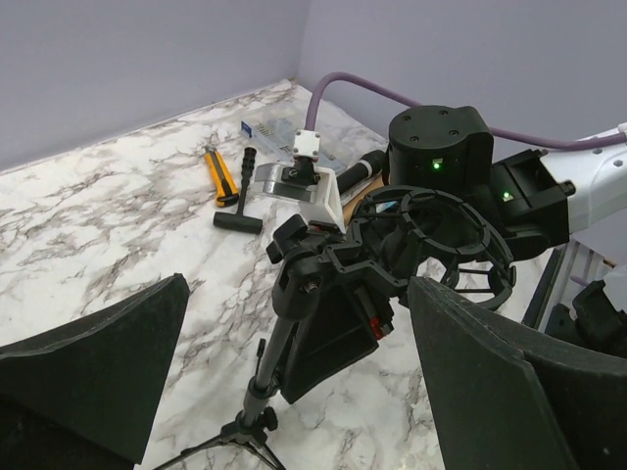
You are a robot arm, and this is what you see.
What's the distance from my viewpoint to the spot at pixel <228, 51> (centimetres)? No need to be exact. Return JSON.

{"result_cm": 76}

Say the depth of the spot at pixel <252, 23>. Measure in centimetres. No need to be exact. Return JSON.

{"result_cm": 76}

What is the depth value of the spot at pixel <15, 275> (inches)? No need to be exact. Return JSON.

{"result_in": 18}

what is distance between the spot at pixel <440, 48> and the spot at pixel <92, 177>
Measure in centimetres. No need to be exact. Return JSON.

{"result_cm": 67}

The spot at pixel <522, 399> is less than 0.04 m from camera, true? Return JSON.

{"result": false}

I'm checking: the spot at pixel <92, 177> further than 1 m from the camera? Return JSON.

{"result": false}

